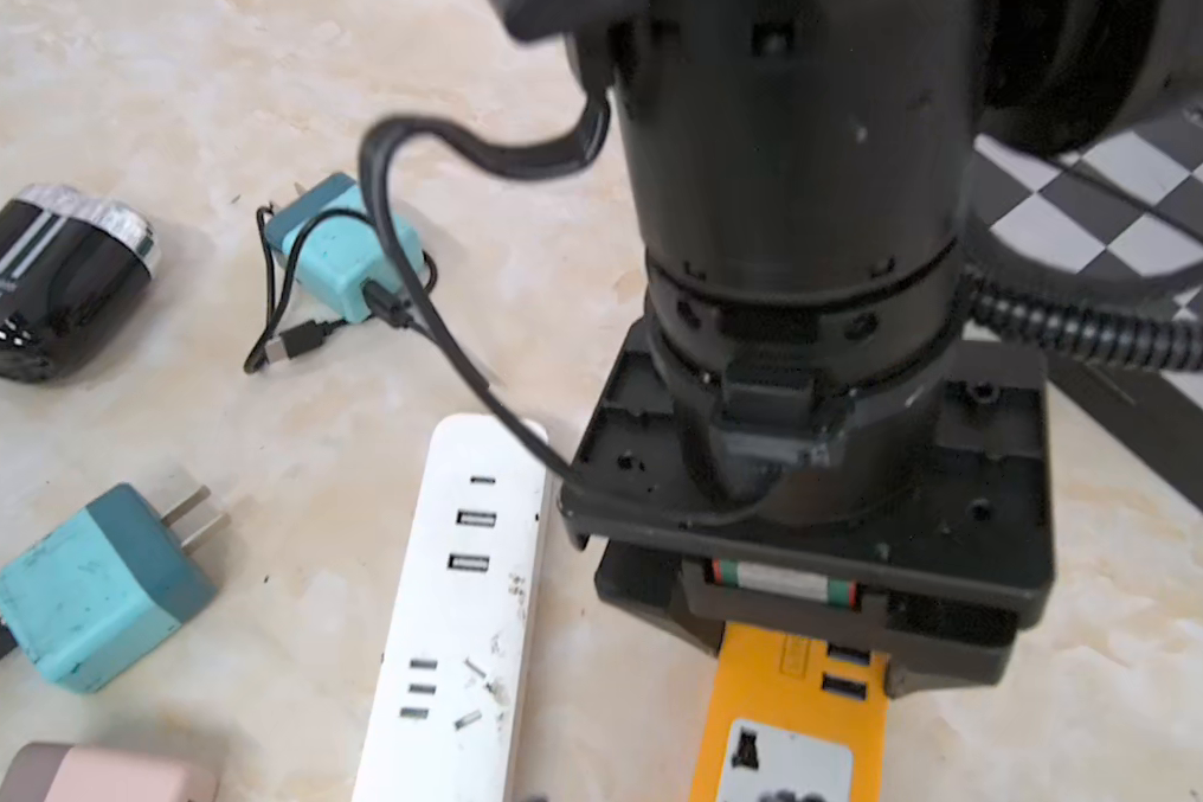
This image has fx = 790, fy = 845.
Q: distance between the orange power strip near (792, 733) and the white power strip near (445, 709), in centimetres?

roughly 9.8 centimeters

How much is the width of the teal plug near (105, 585), in centimetres?

roughly 4.4 centimeters

The orange power strip near (792, 733) is how far from the camera, in centimetres?

roughly 21.9 centimeters

